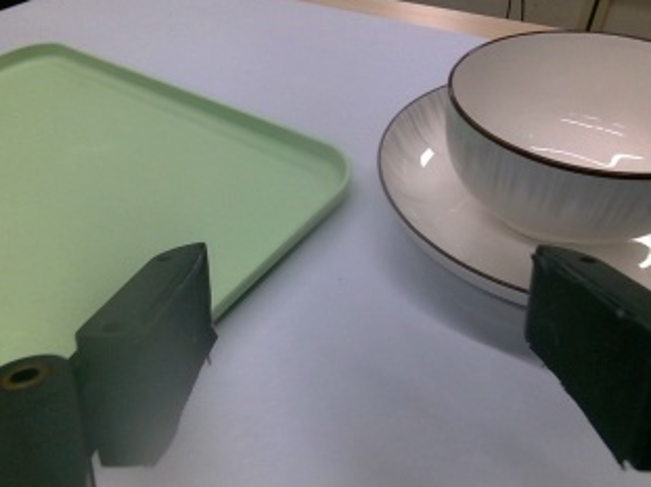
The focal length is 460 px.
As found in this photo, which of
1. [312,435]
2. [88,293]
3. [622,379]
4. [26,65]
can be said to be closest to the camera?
[622,379]

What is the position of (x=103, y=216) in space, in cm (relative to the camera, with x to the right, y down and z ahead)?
(-12.7, -1.6, 25.9)

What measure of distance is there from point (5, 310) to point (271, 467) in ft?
0.500

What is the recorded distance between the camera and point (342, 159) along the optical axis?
0.264 m

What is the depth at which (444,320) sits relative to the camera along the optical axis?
19.7 centimetres

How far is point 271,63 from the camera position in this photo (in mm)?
386

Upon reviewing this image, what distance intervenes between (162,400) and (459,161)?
0.157m

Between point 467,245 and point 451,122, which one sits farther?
point 467,245

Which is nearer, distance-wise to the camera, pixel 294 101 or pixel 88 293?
pixel 88 293

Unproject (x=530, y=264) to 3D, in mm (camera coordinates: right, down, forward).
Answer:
(96, 10, 211)

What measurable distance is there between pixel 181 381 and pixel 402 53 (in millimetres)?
364

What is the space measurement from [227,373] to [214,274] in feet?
0.176

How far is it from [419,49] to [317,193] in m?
0.204

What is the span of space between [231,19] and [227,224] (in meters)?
0.309

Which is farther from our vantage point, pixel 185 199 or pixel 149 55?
pixel 149 55

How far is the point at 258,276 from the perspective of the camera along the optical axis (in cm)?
21.1

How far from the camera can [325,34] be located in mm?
419

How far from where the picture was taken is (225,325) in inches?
8.04

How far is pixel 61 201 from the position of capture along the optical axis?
0.271 metres

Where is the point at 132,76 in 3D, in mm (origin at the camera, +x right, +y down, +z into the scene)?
(-156, -135, 366)

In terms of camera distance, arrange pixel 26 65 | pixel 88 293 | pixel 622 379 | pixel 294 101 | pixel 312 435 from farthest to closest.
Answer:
pixel 26 65 → pixel 294 101 → pixel 88 293 → pixel 312 435 → pixel 622 379

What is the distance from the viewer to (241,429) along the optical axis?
0.171m

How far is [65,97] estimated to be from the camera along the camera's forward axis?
1.197 ft
